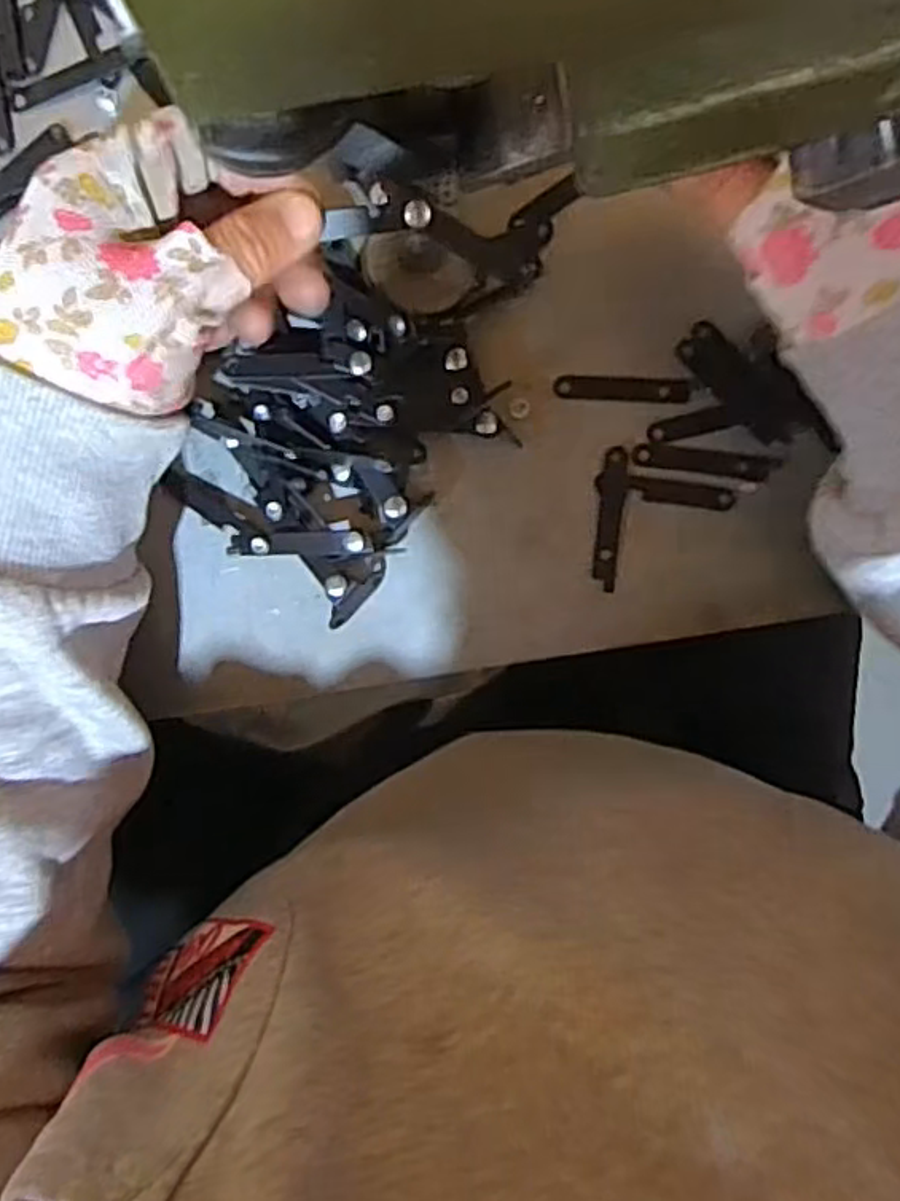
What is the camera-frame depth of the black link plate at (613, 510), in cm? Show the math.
Edge pixels: (615, 446), (608, 593)
Physical size parallel to the image plane: about 5.6 cm
Apparent size = sqrt((615 - 608)^2 + (593 - 446)^2) = 147 px
Focal length: about 920 px
Distance from the camera = focal length * physical size / apparent size = 920 * 5.6 / 147 = 35.0 cm
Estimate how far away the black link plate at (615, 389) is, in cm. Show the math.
Edge pixels: (552, 387), (694, 391)
Physical size parallel to the image plane: about 5.3 cm
Apparent size = sqrt((694 - 552)^2 + (391 - 387)^2) = 142 px
Distance from the camera = focal length * physical size / apparent size = 920 * 5.3 / 142 = 34.3 cm
